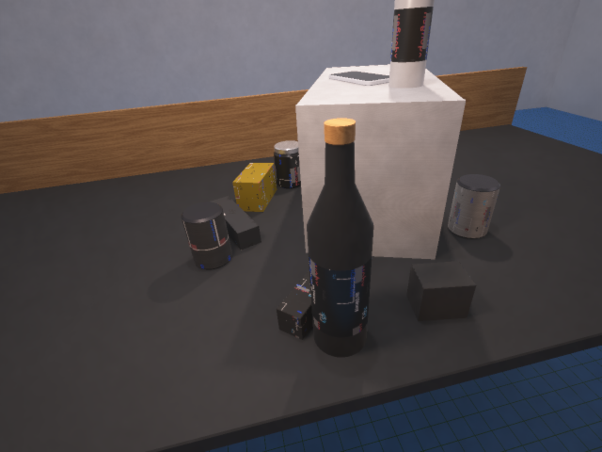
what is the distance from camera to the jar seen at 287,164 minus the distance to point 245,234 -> 202mm behind.
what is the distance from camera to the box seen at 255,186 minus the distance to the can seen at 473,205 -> 154mm behind.
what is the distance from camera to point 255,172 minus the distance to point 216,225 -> 229mm behind.
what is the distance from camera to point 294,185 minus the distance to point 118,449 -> 531mm behind.
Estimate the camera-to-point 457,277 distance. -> 459mm.
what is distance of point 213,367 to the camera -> Roughly 434mm from the viewpoint.
